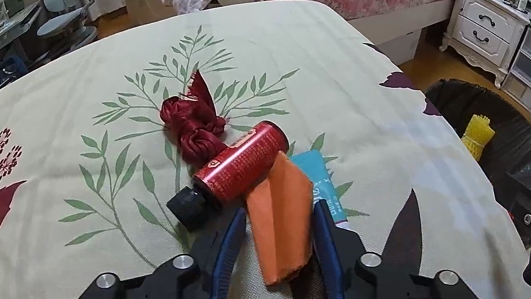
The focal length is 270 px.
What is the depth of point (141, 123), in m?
0.177
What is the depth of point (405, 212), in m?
0.134
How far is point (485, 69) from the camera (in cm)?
132.7
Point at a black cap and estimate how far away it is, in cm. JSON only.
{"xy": [188, 207], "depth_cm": 11.4}
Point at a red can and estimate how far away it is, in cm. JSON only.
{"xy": [240, 160], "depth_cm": 12.8}
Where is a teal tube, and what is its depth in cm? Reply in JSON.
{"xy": [324, 186], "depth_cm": 13.7}
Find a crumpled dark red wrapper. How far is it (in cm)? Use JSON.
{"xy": [193, 124], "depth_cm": 15.1}
